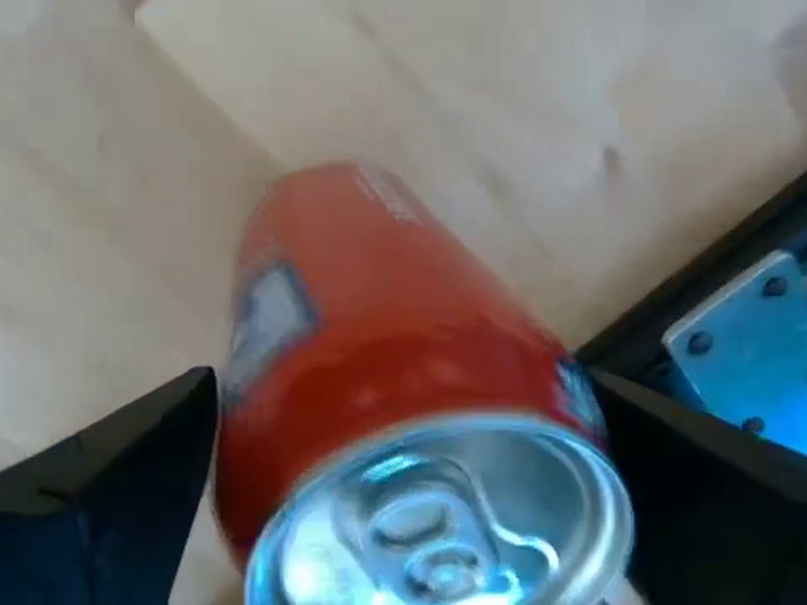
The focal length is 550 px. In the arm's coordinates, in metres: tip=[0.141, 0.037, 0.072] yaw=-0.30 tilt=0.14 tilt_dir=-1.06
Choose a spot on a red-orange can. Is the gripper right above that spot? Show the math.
Red-orange can: at (384, 370)
Where the gripper would land: (402, 394)
Gap right in the image ≈ -0.008 m
Gap up in the image ≈ 0.024 m
Image right, in the arm's axes = (cos(yaw), sin(yaw)) = (cos(-0.30), sin(-0.30)) = (0.955, -0.296)
Image up, in the arm's axes = (-sin(yaw), cos(yaw)) = (0.296, 0.955)
Move = gap right · image right + gap up · image up = -0.008 · (0.955, -0.296) + 0.024 · (0.296, 0.955) = (-0.001, 0.025) m
Target = tip + move = (0.141, 0.037) + (-0.001, 0.025) = (0.140, 0.062) m
Length of the move = √((-0.001)² + 0.025²) = 0.025 m
Lined up (within 0.02 m)? 0.025 ≥ 0.02, so no
